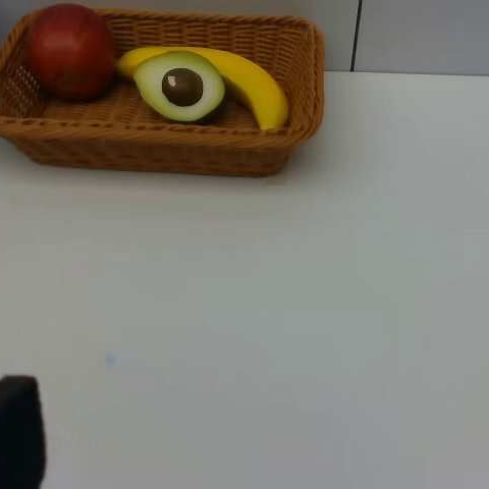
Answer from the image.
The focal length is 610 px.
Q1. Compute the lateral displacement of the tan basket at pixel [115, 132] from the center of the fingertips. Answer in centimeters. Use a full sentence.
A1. Laterally, the tan basket at pixel [115, 132] lies away from the gripper tips by 12.2 cm to the left.

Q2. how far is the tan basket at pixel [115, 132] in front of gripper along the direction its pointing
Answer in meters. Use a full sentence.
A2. The forward distance from the fingertips along the gripper's axis to the tan basket at pixel [115, 132] is 0.386 m.

